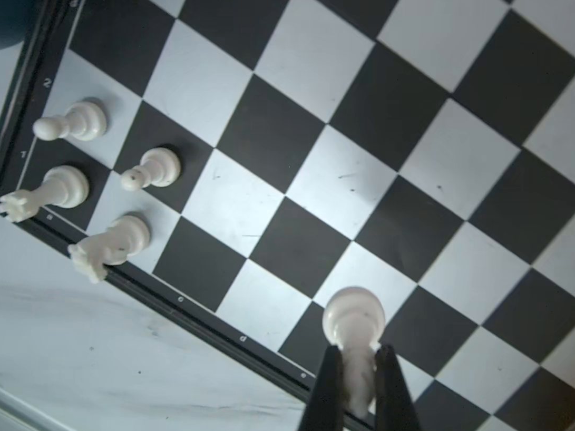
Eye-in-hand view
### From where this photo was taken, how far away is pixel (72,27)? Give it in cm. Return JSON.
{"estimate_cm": 15.7}

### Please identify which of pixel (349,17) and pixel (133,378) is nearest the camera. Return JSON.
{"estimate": "pixel (349,17)"}

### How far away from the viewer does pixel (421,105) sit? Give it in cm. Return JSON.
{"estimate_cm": 13.0}

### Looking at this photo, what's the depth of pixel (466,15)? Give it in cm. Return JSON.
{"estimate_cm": 11.4}

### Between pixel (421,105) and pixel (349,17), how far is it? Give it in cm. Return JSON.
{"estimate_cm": 4.3}

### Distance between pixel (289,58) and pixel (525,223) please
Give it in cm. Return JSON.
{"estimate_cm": 11.8}

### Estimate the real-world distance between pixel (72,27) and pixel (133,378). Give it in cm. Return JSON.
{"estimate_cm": 19.0}

